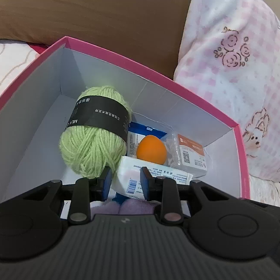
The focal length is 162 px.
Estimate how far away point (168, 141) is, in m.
0.223
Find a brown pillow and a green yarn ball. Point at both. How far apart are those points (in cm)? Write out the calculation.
Brown pillow: pixel (79, 26), depth ≈ 24.4 cm
Green yarn ball: pixel (92, 142), depth ≈ 15.9 cm
Difference across the image ≈ 21.9 cm
Depth difference = 24.4 - 15.9 = 8.5 cm
Distance = √(difference across the image² + depth difference²) = √(21.9² + 8.5²) = 23.5 cm
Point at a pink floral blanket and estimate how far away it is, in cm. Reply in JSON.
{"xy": [241, 75], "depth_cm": 21.5}
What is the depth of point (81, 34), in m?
0.256
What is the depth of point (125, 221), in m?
0.059
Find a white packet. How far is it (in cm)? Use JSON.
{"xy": [132, 175], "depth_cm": 16.4}
